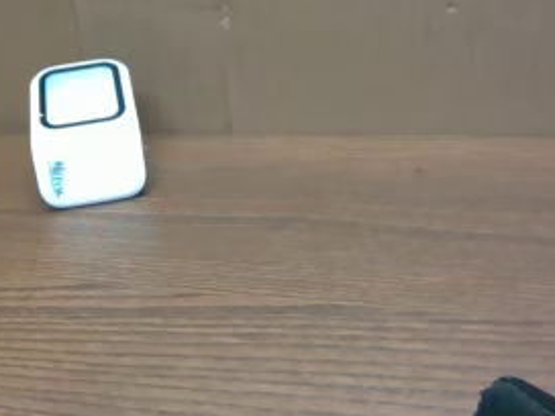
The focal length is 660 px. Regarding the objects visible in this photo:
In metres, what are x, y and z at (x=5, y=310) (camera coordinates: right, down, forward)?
(-0.178, 0.068, 0.414)

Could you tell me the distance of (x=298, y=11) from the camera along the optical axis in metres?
0.587

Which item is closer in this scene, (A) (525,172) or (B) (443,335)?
(B) (443,335)

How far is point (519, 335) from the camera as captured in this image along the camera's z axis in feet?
1.275

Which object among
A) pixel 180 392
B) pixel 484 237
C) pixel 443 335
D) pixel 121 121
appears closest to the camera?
pixel 180 392

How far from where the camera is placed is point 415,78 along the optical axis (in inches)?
23.67

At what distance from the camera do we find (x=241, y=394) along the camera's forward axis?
35.2 centimetres

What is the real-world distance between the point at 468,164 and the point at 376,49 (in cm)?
12.4

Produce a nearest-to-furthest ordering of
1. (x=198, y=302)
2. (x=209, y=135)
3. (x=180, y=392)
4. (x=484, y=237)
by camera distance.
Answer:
(x=180, y=392) → (x=198, y=302) → (x=484, y=237) → (x=209, y=135)

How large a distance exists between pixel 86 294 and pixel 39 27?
0.337 meters

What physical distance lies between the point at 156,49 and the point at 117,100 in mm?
105

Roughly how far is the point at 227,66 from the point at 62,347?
1.092 ft

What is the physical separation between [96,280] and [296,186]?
18.7 cm

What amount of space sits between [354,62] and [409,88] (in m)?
0.053

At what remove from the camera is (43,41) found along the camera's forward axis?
2.101 feet

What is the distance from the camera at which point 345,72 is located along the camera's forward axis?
60.8 cm

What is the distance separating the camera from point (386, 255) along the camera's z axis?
1.503 ft

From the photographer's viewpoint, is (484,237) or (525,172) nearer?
(484,237)

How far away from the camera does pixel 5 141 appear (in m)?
0.670

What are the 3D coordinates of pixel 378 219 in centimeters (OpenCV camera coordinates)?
(7.0, 0.7, 50.1)

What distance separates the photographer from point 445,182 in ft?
1.796

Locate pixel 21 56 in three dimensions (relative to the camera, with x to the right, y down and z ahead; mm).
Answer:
(-268, -159, 652)

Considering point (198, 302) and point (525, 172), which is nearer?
point (198, 302)
